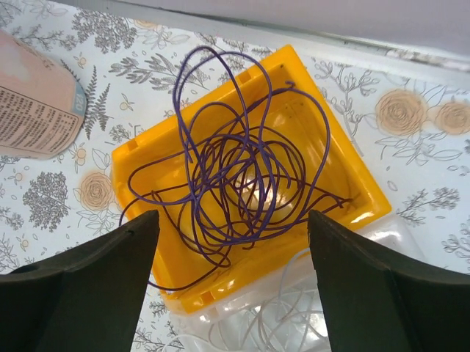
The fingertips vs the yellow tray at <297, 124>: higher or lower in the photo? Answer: The fingertips are lower in the photo.
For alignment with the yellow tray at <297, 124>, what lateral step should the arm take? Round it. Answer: Close to 0.05 metres to the right.
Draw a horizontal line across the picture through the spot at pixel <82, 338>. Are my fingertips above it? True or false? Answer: True.
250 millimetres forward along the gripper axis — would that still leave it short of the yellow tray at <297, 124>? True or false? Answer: false
